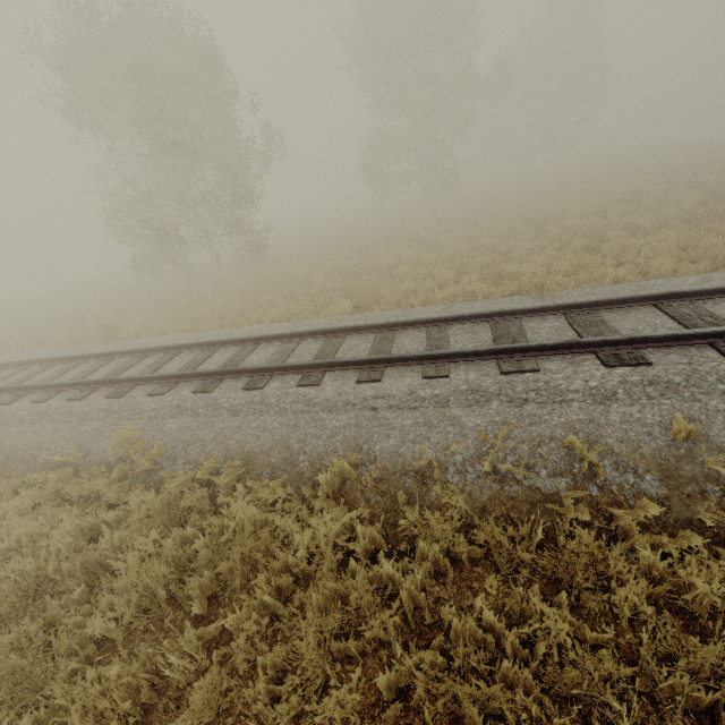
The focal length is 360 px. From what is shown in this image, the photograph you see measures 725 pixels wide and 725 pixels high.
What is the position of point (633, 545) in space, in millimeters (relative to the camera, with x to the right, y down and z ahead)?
(2427, 1636, 3242)

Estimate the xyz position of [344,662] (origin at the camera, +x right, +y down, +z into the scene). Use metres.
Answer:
(-0.15, 2.64, 3.19)

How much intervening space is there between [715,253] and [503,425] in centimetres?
827

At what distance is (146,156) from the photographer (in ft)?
52.9

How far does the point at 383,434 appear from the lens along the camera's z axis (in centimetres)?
496

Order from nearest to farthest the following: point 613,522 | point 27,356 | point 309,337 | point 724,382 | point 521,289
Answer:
point 613,522
point 724,382
point 309,337
point 521,289
point 27,356

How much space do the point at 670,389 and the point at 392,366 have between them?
147 inches

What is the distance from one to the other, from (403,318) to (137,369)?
21.0 feet

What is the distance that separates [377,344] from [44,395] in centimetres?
759

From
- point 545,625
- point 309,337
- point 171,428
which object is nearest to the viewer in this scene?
point 545,625

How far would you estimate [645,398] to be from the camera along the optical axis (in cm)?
456

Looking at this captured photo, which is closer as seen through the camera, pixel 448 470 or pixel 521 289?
pixel 448 470

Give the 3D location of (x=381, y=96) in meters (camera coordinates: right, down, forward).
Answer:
(1.26, -17.86, 24.38)

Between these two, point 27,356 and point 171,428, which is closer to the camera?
point 171,428

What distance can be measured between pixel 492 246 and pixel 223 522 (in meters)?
13.3

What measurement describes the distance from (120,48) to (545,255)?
831 inches

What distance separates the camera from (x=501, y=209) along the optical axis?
68.6ft

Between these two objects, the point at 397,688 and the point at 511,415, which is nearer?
the point at 397,688

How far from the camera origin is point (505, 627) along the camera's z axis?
3.19m

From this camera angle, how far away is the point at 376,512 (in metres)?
4.37

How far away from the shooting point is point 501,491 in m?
4.09

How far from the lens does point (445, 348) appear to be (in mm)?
6383
